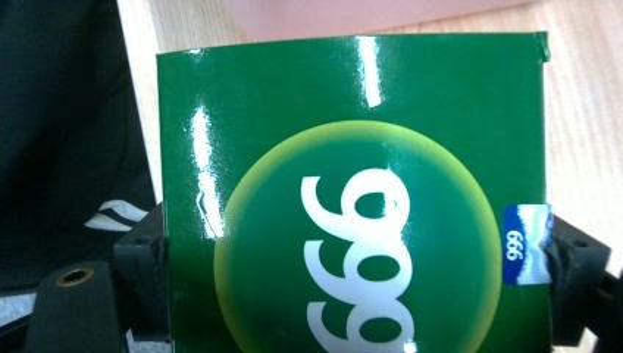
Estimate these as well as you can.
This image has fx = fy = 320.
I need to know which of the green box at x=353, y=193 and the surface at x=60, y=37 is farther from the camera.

The surface at x=60, y=37

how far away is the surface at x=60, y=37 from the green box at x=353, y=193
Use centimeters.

17.2 cm

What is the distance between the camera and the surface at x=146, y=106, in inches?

5.8 in

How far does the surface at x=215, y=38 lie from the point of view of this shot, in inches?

5.9 in

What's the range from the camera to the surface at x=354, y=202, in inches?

2.6 in

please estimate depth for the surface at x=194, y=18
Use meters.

0.149 m

